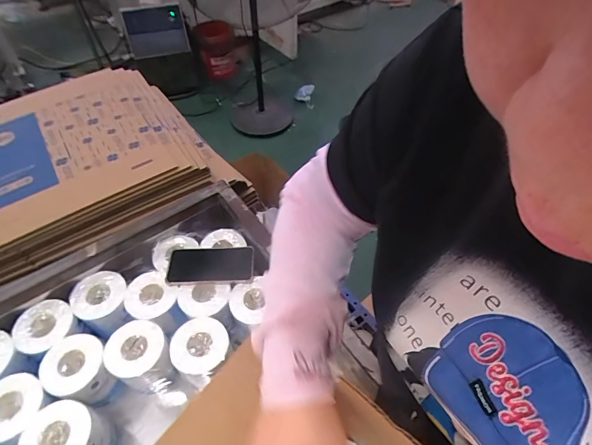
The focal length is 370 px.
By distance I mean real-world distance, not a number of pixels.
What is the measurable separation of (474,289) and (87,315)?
66.8 centimetres

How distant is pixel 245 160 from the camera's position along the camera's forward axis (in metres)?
1.65

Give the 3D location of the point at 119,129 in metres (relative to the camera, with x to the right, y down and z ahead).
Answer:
(-0.436, -0.229, 0.904)

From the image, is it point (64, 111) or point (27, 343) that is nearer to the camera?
point (27, 343)

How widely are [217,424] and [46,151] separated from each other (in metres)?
0.79

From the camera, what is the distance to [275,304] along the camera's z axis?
341mm

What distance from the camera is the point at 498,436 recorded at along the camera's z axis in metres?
0.21

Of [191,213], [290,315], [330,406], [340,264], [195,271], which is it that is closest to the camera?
[330,406]

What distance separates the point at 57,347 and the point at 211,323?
260mm

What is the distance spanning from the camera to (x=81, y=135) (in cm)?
87.4

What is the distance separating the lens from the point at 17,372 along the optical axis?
62.3cm

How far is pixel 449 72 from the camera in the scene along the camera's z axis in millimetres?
234

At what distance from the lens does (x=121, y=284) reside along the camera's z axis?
0.71 metres

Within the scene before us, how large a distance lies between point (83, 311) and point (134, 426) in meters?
0.23

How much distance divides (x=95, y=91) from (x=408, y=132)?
3.357 ft

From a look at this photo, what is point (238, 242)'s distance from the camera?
0.75m

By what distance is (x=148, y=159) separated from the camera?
32.63 inches

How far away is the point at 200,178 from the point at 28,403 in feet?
1.69

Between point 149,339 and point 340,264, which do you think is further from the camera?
point 149,339

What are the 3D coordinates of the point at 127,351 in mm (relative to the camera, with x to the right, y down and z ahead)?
(-285, 217, 621)

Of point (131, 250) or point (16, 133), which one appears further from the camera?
point (16, 133)

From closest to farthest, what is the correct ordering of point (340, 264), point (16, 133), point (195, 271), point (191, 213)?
1. point (340, 264)
2. point (195, 271)
3. point (191, 213)
4. point (16, 133)

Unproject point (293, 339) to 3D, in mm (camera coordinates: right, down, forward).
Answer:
(-3, 101, 319)
